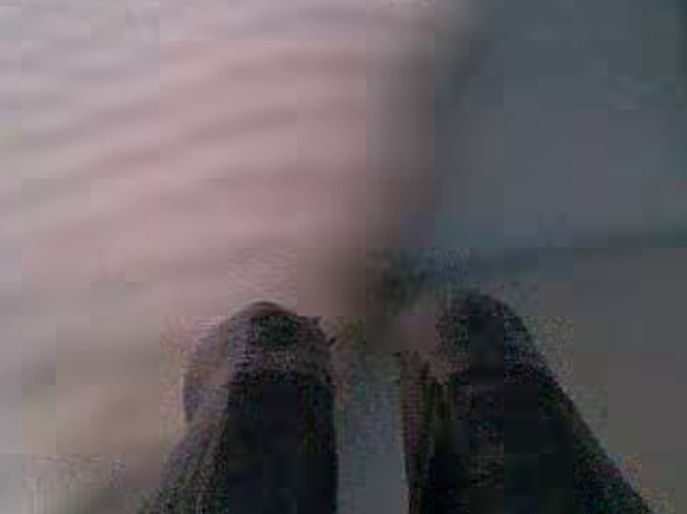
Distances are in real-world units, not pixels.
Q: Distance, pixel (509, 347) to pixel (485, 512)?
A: 0.020 meters
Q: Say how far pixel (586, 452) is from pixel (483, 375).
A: 0.011 meters
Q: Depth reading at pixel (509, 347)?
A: 0.081 meters
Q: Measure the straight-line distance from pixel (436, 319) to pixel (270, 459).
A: 0.030 meters
